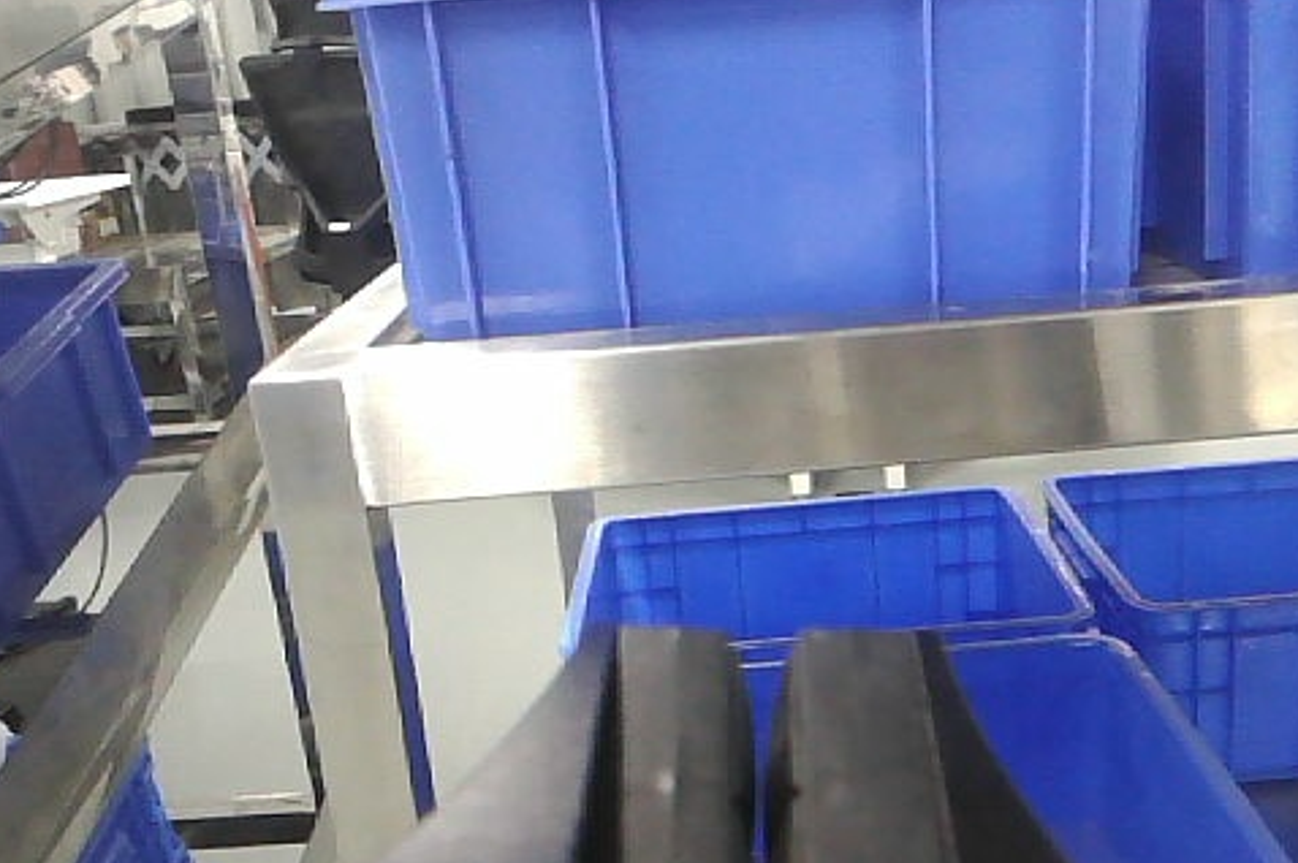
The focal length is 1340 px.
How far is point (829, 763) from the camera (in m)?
0.094
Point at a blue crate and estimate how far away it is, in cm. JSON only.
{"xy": [862, 126], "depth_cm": 56.0}
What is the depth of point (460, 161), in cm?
56.3
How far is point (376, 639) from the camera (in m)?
0.557
